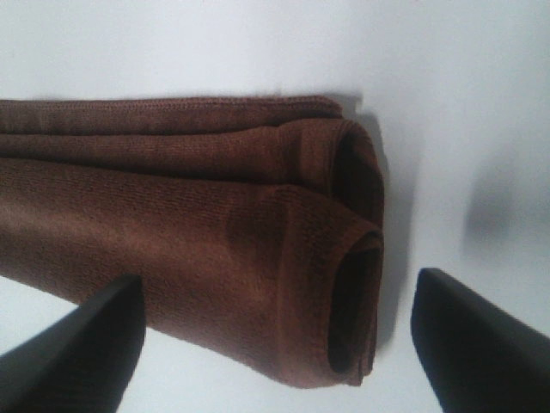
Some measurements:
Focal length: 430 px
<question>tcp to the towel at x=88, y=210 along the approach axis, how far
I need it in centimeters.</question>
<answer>5.6 cm ahead.</answer>
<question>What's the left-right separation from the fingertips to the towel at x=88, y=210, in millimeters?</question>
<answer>72 mm to the left to line up with the towel at x=88, y=210.</answer>
